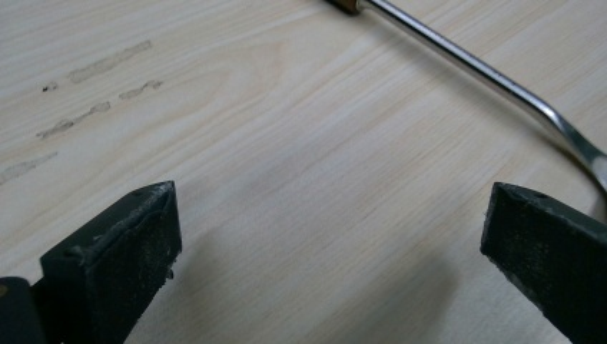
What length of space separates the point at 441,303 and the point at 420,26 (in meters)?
0.126

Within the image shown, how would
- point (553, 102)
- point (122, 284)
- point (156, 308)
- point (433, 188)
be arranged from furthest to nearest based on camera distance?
1. point (553, 102)
2. point (433, 188)
3. point (156, 308)
4. point (122, 284)

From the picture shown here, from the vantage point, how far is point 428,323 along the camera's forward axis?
99 mm

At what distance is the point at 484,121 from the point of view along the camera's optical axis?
13.6 centimetres

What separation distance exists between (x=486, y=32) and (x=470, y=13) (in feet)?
0.051

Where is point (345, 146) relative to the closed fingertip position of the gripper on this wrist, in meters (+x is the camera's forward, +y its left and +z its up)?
(0.014, -0.008, 0.018)

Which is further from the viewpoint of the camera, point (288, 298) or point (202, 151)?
point (202, 151)

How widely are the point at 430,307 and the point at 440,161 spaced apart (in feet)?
0.185

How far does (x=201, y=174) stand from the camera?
120 millimetres

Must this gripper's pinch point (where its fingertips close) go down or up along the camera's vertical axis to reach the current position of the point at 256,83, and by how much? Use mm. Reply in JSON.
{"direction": "up", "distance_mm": 48}

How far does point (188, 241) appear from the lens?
0.109 m

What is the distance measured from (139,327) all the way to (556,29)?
9.25 inches

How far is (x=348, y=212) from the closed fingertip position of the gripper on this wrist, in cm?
1.0

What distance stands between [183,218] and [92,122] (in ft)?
0.200

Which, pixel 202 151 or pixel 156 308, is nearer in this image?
pixel 156 308

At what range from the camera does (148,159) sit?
0.400 ft

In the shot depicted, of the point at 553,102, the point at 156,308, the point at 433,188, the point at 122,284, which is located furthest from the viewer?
the point at 553,102

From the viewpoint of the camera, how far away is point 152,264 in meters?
0.072

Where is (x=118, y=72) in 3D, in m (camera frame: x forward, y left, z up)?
(0.142, 0.086, 0.046)

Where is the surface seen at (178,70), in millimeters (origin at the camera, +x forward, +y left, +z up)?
(143, 58, 47)

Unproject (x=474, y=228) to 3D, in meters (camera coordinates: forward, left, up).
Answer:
(0.114, -0.063, -0.021)

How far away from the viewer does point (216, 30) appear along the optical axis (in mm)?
157

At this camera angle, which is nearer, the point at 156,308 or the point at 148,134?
the point at 156,308

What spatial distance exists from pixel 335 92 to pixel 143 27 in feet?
0.340

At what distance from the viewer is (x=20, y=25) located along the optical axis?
0.507 ft

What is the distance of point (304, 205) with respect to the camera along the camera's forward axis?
116mm

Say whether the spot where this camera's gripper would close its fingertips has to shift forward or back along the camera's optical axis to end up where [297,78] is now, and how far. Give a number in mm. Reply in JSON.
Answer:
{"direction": "forward", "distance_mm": 30}
